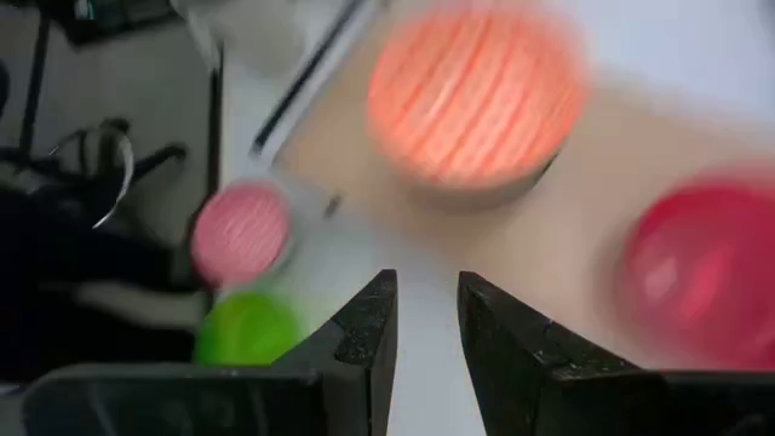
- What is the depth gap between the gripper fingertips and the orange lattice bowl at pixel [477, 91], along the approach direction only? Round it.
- 12 cm.
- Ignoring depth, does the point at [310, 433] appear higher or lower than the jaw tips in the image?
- Lower.
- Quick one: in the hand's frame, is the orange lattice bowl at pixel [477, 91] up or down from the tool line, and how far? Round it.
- Up: 5 cm.
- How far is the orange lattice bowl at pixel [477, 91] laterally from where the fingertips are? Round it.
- Right: 3 cm.
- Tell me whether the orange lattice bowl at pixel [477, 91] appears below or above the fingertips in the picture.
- Above.
